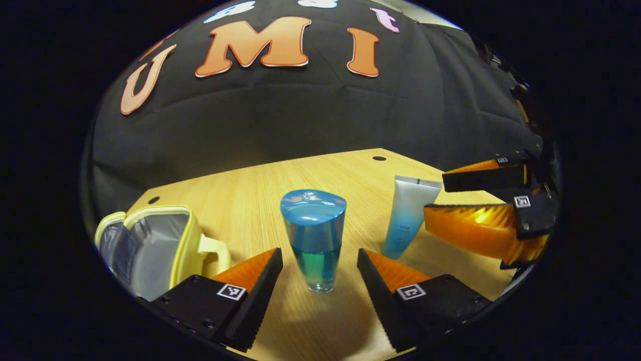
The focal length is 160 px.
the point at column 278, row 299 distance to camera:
13 cm
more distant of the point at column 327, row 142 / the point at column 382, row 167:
the point at column 327, row 142
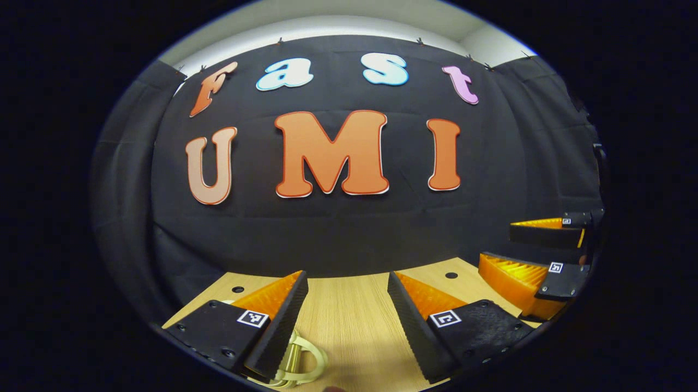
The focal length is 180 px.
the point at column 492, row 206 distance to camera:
64 cm
